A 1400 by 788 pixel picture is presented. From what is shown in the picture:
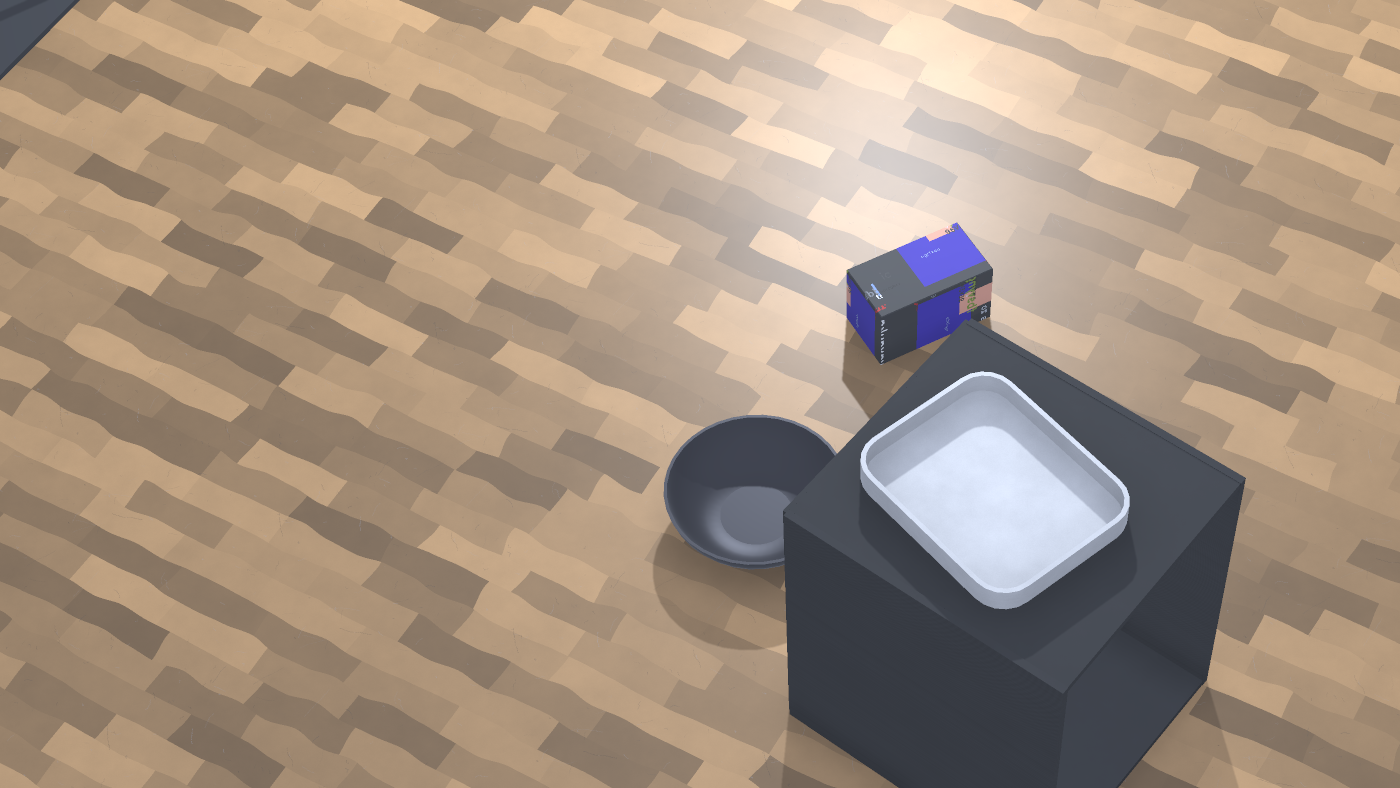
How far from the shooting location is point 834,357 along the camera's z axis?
8.989 ft

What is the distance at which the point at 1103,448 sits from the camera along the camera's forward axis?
2282mm

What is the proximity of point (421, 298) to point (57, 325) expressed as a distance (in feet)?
1.191

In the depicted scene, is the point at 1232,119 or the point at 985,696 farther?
the point at 1232,119

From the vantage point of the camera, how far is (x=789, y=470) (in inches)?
104.24

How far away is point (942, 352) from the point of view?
2349 millimetres

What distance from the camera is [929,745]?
2354 millimetres

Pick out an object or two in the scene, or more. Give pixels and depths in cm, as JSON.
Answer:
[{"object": "box", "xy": [918, 293], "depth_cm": 268.9}]

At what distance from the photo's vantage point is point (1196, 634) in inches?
96.44

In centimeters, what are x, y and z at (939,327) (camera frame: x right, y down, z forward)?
(23.2, -6.4, 273.3)

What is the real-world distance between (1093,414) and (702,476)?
1.538 feet

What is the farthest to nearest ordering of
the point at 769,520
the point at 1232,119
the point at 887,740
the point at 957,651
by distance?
1. the point at 1232,119
2. the point at 769,520
3. the point at 887,740
4. the point at 957,651

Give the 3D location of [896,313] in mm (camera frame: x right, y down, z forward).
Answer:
(187, -77, 2680)

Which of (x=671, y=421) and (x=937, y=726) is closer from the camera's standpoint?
(x=937, y=726)

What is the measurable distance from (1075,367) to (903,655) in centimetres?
54.0

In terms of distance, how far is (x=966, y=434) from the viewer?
2.292 metres

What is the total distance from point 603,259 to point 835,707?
0.608 meters

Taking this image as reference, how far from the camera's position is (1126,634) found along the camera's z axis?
2.526 meters
